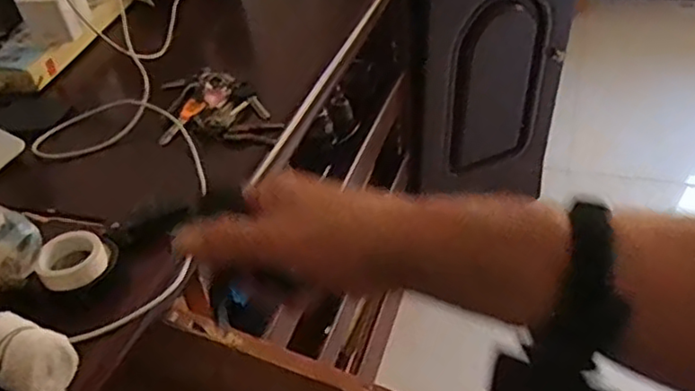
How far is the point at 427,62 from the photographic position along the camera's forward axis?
1.144 meters

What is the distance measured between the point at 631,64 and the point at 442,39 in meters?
0.902

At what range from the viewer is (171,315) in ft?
1.757

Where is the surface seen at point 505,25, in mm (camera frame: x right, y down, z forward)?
(296, -319, 1191)

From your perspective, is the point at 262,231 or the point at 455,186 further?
the point at 455,186

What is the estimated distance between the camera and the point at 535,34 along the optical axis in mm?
1207

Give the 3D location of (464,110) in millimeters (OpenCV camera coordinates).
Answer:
(238, -172, 1290)

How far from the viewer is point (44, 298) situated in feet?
1.564

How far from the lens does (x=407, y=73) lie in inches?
44.30

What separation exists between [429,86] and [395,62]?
0.376 feet

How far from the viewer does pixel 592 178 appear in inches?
64.62

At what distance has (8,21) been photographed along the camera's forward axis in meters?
0.865

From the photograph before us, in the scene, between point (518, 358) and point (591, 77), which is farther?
point (591, 77)

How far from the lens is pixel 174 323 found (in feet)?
1.751

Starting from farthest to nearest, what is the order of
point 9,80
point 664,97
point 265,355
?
point 664,97 > point 9,80 > point 265,355

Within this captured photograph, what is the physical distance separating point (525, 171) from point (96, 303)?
109.5cm

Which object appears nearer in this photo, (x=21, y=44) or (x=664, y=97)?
(x=21, y=44)

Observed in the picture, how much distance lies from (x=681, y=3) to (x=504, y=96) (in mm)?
1352

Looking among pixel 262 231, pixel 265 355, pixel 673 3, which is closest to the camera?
pixel 262 231

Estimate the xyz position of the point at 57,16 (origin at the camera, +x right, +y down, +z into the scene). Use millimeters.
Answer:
(-342, -211, 747)

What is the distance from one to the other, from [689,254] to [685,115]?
1689mm

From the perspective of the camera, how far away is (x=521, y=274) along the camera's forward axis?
341mm
